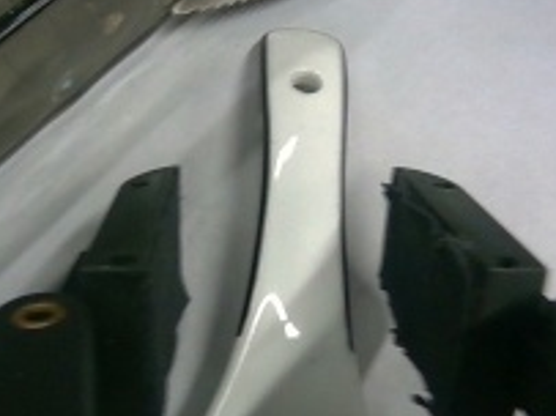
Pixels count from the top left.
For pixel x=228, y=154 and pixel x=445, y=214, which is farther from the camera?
Pixel x=228, y=154

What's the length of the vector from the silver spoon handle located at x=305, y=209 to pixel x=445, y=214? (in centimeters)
Approximately 2.7 centimeters

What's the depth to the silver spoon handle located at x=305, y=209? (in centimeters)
Approximately 10.2 centimeters

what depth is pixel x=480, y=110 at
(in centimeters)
Approximately 13.1 centimeters

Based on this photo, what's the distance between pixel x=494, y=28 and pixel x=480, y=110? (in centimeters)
Approximately 2.3 centimeters

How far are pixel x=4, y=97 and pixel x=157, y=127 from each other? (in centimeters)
Approximately 3.1 centimeters

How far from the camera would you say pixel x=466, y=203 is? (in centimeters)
Approximately 8.5 centimeters

